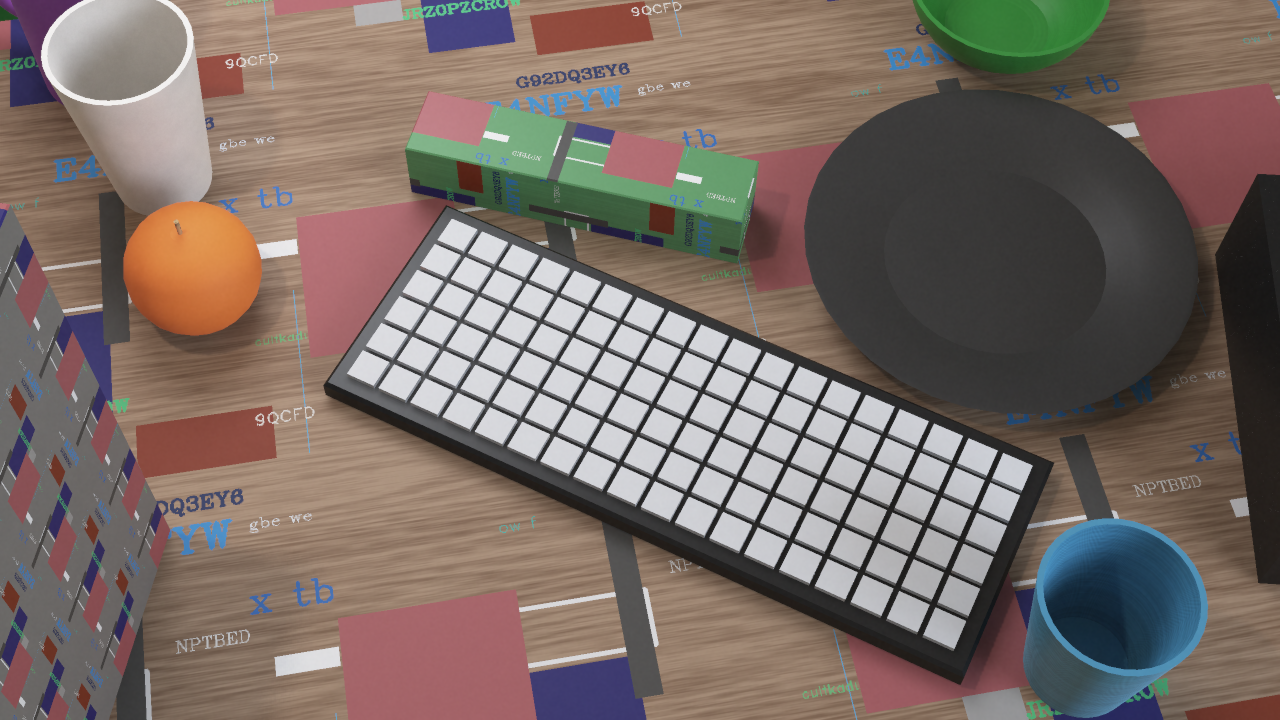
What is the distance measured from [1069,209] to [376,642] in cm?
45.4

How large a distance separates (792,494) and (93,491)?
0.34 meters

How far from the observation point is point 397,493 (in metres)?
0.91

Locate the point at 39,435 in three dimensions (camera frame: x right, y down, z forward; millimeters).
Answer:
(-241, 30, 709)

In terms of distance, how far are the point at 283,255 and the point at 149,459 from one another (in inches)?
5.49

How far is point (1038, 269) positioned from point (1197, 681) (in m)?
0.24

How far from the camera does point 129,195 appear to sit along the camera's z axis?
0.97m

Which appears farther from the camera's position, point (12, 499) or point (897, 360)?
point (897, 360)

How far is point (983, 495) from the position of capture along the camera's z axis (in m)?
0.89

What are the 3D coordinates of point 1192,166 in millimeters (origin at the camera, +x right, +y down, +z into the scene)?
(320, -112, 1021)

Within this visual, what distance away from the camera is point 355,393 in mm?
918

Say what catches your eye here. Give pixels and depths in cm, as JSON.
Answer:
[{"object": "cup", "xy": [1110, 615], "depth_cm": 86.1}]

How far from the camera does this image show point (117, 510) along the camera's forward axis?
0.81 metres

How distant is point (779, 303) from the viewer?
0.97 meters

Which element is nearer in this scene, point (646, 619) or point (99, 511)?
point (99, 511)

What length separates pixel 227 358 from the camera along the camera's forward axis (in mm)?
944

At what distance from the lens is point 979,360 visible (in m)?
0.94

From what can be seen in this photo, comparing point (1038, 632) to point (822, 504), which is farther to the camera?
point (822, 504)
